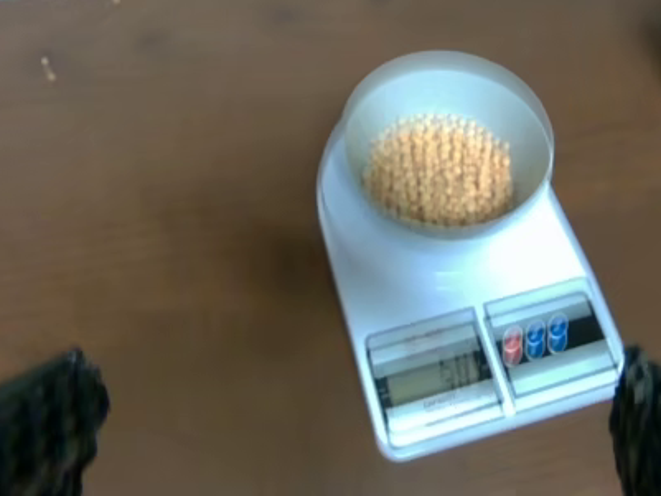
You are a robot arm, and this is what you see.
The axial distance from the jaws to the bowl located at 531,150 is 227 millimeters.
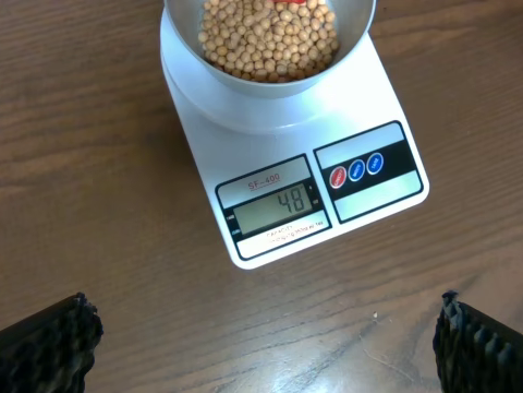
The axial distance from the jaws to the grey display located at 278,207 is 149 millimeters.
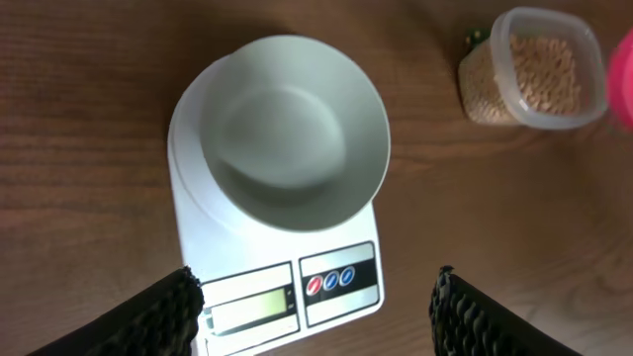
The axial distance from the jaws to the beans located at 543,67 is 299 millimeters.
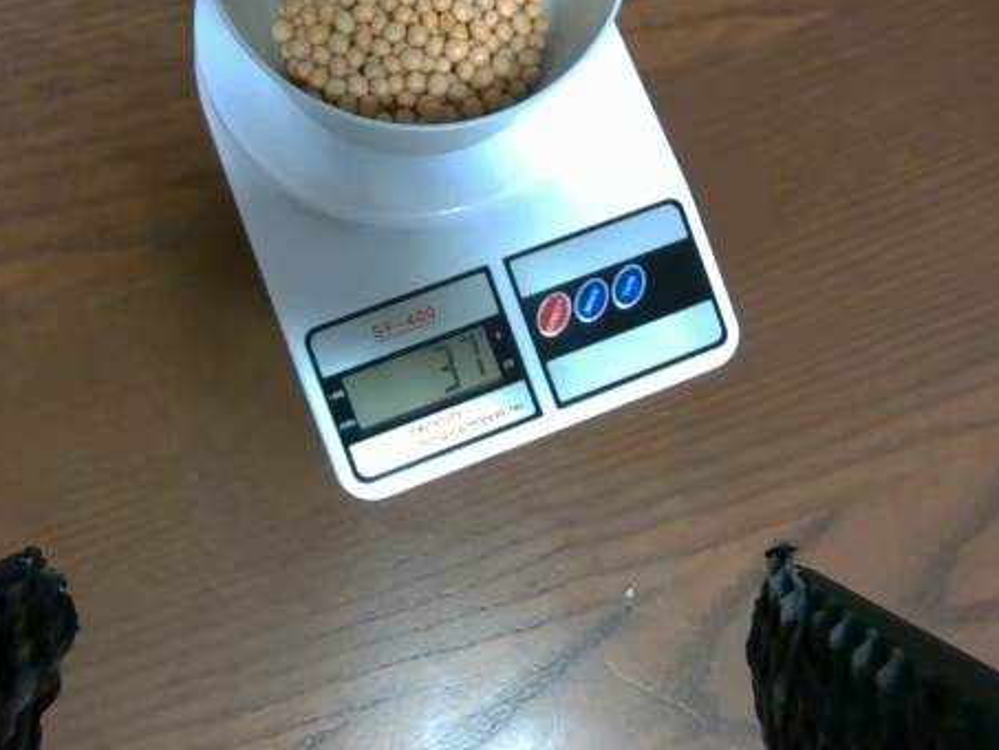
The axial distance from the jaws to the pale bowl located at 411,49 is 173 millimeters.
